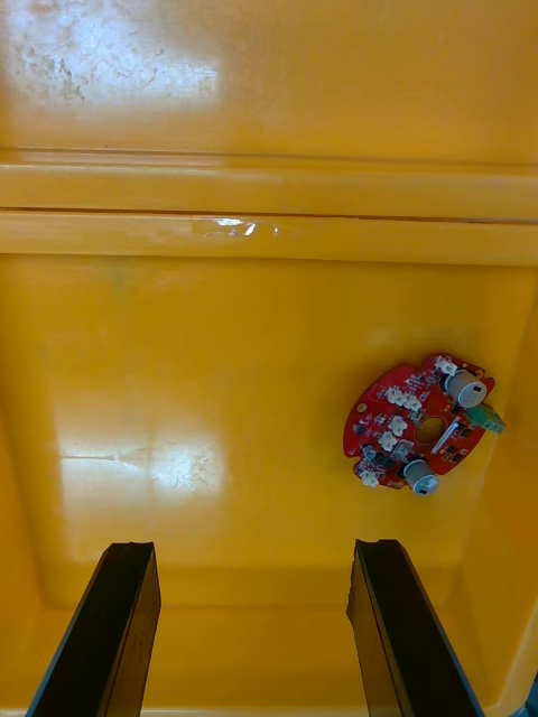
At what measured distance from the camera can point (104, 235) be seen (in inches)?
6.24

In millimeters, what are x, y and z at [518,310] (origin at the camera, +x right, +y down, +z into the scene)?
(142, -20, 239)

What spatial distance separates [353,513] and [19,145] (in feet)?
0.931

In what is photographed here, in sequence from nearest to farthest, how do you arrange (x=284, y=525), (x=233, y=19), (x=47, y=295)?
(x=233, y=19) < (x=47, y=295) < (x=284, y=525)

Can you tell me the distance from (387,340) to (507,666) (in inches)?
8.40

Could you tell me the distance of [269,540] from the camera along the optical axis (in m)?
0.300

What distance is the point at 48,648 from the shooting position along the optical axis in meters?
0.295

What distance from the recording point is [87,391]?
25.4 centimetres

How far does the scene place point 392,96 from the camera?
19.9 cm

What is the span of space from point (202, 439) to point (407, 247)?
0.545 feet

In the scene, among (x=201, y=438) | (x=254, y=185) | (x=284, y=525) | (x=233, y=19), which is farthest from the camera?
(x=284, y=525)

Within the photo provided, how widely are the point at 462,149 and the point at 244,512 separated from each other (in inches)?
9.57

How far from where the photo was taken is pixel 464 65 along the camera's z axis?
0.638ft

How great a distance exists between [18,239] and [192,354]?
0.109m

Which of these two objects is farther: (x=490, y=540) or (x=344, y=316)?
(x=490, y=540)

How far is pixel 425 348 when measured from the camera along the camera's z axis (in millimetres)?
247

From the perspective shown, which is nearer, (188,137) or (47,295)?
(188,137)

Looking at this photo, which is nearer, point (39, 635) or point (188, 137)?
point (188, 137)

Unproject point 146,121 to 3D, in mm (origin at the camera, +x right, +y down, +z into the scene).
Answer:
(-52, -104, 201)

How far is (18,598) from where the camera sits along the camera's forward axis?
0.293 metres

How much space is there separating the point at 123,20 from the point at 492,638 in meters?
0.395

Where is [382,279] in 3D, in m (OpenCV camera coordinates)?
(0.065, -0.036, 0.230)

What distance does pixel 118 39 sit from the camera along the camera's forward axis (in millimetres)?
189
